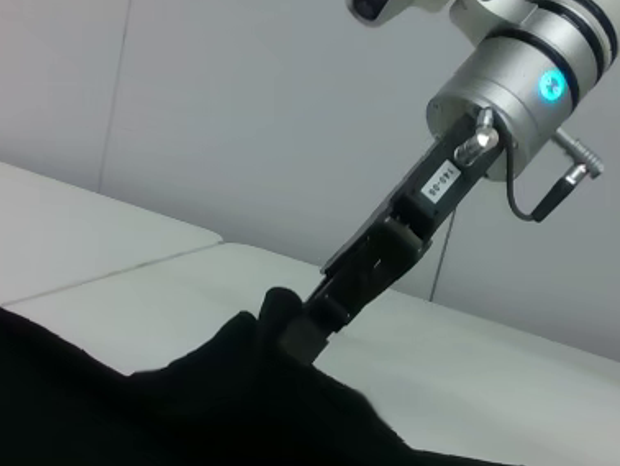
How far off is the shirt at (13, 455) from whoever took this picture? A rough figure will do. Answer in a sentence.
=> Its depth is about 45 cm.
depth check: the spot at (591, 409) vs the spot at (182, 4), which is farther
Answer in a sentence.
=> The farther one is the spot at (182, 4).
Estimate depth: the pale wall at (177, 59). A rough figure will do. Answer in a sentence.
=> The pale wall at (177, 59) sits about 93 cm away.
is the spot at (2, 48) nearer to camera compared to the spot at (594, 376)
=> No.
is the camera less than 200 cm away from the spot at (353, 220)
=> Yes.
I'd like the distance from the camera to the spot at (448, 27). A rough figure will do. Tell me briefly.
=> Looks like 84 cm.
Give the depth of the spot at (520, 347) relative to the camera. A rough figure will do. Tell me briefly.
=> About 80 cm from the camera.
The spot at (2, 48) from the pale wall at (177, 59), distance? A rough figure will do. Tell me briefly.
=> Looks like 19 cm.
